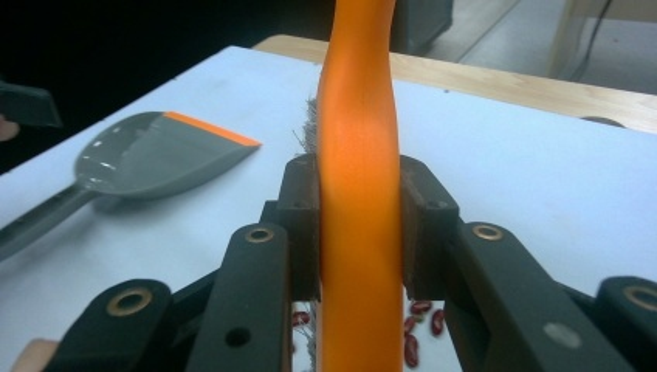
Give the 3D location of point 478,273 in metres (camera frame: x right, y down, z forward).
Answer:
(0.028, 0.016, 0.062)

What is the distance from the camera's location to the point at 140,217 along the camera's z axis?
32.7 cm

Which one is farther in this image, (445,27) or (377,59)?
(445,27)

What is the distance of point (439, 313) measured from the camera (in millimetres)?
214

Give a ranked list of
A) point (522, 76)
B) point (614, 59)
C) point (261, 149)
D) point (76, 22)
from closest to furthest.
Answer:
point (261, 149)
point (522, 76)
point (76, 22)
point (614, 59)

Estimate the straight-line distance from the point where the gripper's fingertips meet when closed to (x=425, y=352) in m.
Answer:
0.138

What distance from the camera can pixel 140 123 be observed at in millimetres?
429

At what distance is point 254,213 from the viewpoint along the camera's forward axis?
0.306 metres

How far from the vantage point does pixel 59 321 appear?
26.0 cm

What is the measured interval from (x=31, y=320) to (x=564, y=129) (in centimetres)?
48.8

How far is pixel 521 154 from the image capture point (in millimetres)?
302

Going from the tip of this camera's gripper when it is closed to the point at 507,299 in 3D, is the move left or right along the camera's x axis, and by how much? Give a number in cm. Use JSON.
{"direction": "right", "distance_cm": 2.0}

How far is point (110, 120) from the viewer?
1.527 feet

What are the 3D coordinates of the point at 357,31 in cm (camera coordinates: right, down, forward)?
(0.7, -3.6, 7.9)

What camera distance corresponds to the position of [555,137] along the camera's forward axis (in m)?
0.310

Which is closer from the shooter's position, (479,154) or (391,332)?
(391,332)

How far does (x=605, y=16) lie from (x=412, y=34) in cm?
78.2

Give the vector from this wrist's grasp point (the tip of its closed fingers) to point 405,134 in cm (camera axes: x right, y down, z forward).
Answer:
(7.1, -6.0, 23.6)

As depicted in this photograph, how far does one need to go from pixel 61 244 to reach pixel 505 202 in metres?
0.402

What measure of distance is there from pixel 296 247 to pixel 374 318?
28 millimetres

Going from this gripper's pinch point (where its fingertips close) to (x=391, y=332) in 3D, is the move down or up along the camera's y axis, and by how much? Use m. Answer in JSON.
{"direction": "down", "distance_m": 0.031}

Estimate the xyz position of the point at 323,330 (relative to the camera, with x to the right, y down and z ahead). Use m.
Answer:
(-0.001, 0.038, 0.089)

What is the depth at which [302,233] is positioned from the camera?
0.076m

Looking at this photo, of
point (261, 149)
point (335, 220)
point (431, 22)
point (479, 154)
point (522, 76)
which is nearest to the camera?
point (335, 220)

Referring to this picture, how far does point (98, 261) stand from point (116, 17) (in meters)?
0.895

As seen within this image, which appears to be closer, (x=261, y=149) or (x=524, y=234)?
(x=524, y=234)

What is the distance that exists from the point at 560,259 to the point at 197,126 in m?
0.392
